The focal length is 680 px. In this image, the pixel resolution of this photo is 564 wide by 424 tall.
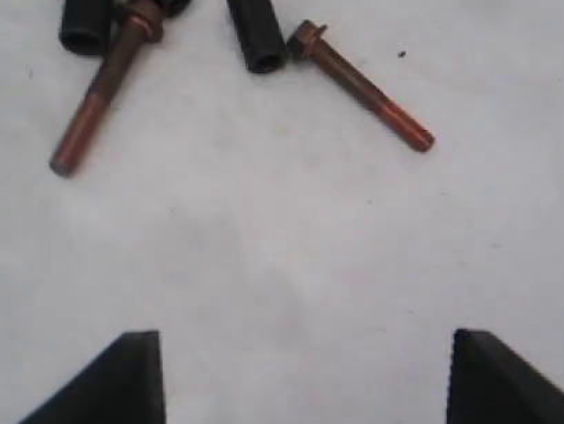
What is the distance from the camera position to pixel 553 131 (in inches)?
12.55

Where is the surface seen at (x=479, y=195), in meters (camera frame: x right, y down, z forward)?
(0.086, -0.007, 0.296)

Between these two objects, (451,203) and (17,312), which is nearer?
(17,312)

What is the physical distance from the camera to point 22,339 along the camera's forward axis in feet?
0.759

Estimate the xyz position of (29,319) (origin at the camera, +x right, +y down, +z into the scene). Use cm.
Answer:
(-8.5, 3.6, 23.4)

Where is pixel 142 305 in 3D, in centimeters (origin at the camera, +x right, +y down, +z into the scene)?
(-4.9, 3.3, 24.5)

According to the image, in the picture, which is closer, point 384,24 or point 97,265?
point 97,265

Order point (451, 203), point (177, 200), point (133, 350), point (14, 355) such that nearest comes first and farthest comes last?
1. point (133, 350)
2. point (14, 355)
3. point (177, 200)
4. point (451, 203)

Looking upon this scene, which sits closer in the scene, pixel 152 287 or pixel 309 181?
pixel 152 287

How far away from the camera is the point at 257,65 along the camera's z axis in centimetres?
28.7

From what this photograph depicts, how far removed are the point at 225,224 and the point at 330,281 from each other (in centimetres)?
4.6

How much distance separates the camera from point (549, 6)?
1.138 feet

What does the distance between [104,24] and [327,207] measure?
4.43 inches

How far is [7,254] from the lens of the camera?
23.9 cm

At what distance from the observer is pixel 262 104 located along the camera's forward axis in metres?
0.285

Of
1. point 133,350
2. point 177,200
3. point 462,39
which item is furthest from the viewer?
point 462,39

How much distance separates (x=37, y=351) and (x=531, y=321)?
7.50 inches

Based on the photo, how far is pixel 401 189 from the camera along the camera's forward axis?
28.7cm

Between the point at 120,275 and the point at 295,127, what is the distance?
0.310 ft

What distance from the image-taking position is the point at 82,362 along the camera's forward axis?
0.233 metres

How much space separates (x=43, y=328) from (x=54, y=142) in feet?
0.226

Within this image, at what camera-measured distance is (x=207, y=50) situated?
0.287 m

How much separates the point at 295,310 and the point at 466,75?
14.3cm
